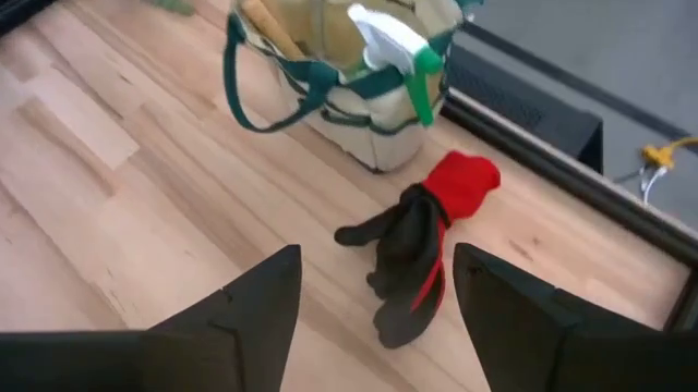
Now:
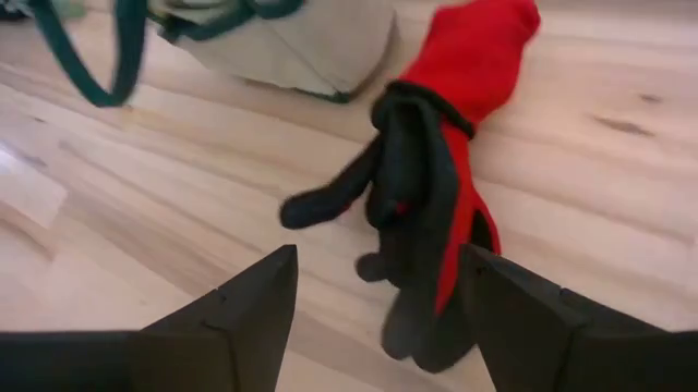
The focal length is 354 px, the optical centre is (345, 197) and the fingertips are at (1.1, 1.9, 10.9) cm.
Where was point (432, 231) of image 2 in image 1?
[418, 274]
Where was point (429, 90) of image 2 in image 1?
[437, 198]
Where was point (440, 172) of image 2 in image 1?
[430, 243]
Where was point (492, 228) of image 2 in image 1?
[444, 283]
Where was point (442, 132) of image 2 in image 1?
[436, 221]
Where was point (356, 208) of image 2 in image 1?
[370, 244]
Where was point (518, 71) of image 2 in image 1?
[481, 202]
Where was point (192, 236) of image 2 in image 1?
[239, 218]
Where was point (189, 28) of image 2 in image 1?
[326, 115]
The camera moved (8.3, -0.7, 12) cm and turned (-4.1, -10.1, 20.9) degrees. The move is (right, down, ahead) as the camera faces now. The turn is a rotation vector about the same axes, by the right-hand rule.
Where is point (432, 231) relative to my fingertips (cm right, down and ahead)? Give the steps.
In image 1: (418, 274)
Lens distortion: small
With the camera's turn undone = (418, 274) rotated by (4.1, 10.1, -20.9) degrees = (504, 208)
Parallax in x = 504 - 432 = 72 px
Pixels from centre = 504 - 345 = 159 px
Depth = (focal length · move right - pixels from centre · move ahead) / parallax = (354 · 8.3 - 159 · 12) / 72 = (2938.2 - 1908) / 72 = 1030.2 / 72 = 14.3 cm
Right of the camera = (x - centre x) · depth / focal length = (432 - 345) · 14.3 / 354 = 3.5 cm
Down from the camera = (y - centre y) · depth / focal length = (231 - 197) · 14.3 / 354 = 1.4 cm
Offset = (right, down, depth) - fingertips = (3.5, 1.4, 14.3) - (1.1, 1.9, 10.9) = (2.4, -0.5, 3.4) cm
Between the fingers? no
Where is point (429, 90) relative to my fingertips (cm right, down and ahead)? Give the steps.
In image 1: (437, 198)
Lens distortion: small
With the camera's turn undone = (437, 198) rotated by (4.1, 10.1, -20.9) degrees = (496, 125)
Parallax in x = 496 - 429 = 67 px
Pixels from centre = 496 - 345 = 151 px
Depth = (focal length · move right - pixels from centre · move ahead) / parallax = (354 · 8.3 - 151 · 12) / 67 = (2938.2 - 1812) / 67 = 1126.2 / 67 = 16.8 cm
Right of the camera = (x - centre x) · depth / focal length = (429 - 345) · 16.8 / 354 = 4.0 cm
Down from the camera = (y - centre y) · depth / focal length = (90 - 197) · 16.8 / 354 = -5.1 cm
Offset = (right, down, depth) - fingertips = (4.0, -5.1, 16.8) - (1.1, 1.9, 10.9) = (2.9, -7.0, 5.9) cm
Between the fingers? no
